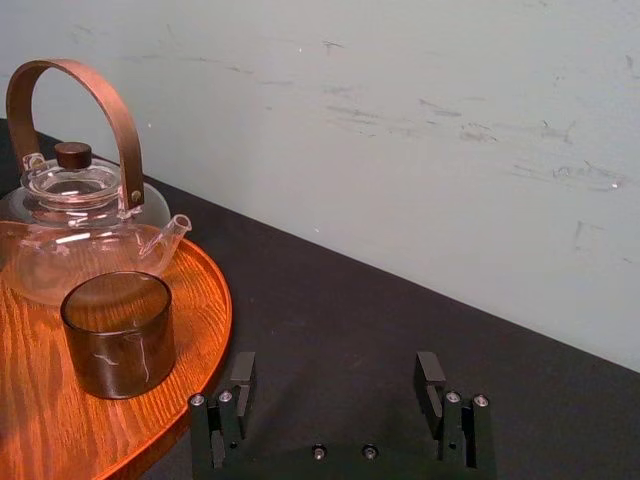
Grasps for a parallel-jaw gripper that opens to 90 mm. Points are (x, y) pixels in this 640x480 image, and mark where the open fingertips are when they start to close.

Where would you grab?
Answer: [[48, 347], [188, 319]]

